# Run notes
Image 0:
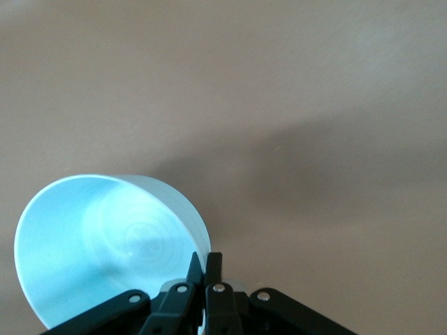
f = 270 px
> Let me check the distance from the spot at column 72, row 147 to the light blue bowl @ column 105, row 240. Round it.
0.22 metres.
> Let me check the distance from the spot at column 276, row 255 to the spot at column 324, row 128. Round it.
0.16 metres.
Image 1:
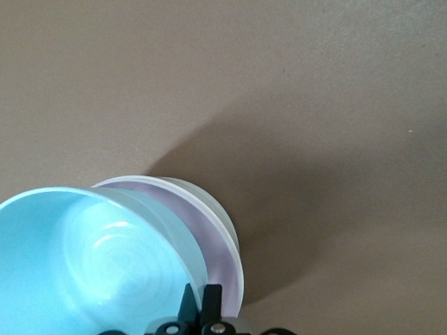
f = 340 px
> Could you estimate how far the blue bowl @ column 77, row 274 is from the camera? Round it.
0.19 metres.
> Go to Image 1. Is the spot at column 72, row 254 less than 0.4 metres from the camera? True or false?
True.
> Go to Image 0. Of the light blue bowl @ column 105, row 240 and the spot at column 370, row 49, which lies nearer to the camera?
The light blue bowl @ column 105, row 240.
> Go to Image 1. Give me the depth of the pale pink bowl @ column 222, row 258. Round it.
0.19 metres.
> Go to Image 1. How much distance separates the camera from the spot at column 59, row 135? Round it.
0.24 metres.
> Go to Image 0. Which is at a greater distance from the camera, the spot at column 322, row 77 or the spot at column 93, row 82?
The spot at column 93, row 82.
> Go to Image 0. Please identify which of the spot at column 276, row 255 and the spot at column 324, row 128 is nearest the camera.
The spot at column 324, row 128.
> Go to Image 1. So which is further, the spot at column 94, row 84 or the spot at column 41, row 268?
The spot at column 94, row 84.
